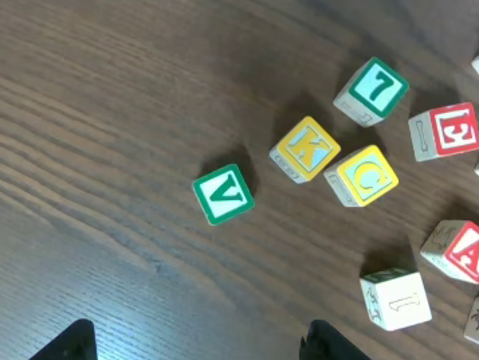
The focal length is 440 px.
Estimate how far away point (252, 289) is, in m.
0.297
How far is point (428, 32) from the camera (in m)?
0.307
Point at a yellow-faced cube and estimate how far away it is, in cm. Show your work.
Location: (361, 177)
Edge pixels: (348, 156), (375, 199)
Size in the image = sqrt((375 - 348)^2 + (199 - 156)^2) = 51 px
Physical size: about 3.2 cm
Depth = focal length * physical size / size in the image = 440 * 3.2 / 51 = 27.6 cm
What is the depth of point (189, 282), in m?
0.297
